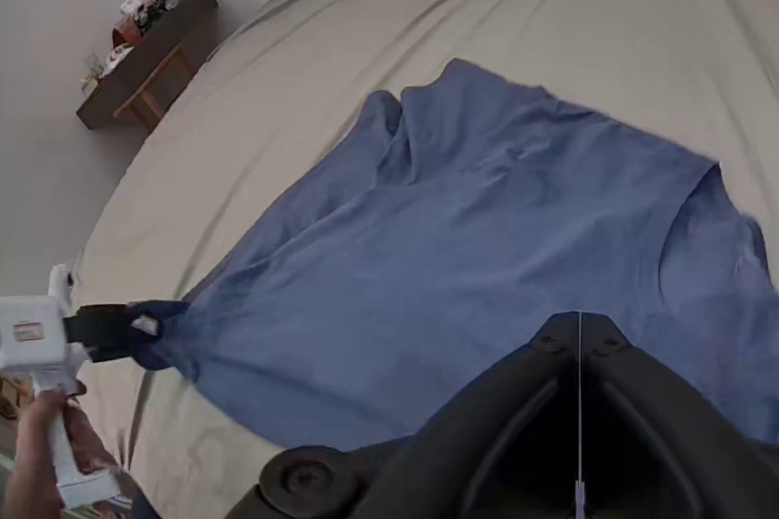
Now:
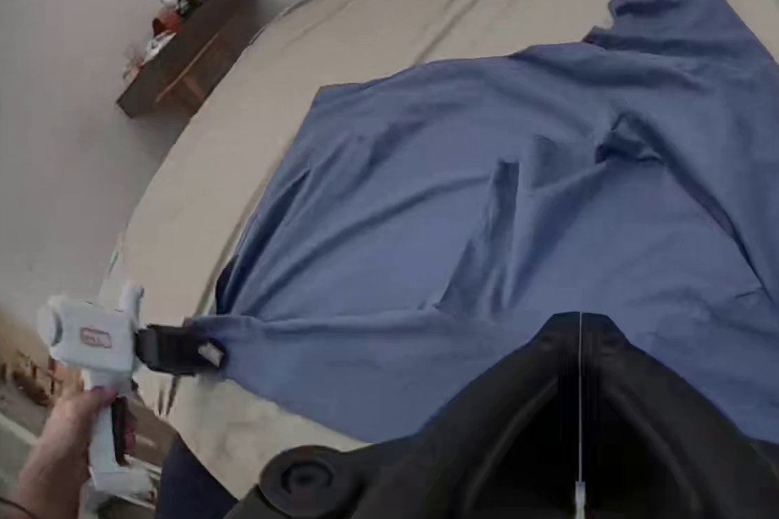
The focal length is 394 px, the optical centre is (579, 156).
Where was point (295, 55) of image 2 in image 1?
[250, 76]
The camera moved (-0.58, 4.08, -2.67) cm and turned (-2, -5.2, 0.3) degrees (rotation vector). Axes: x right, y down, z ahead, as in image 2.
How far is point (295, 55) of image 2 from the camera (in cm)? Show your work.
In image 1: (250, 76)
Lens distortion: too large to triangulate
Depth by eye ≈ 78.1 cm
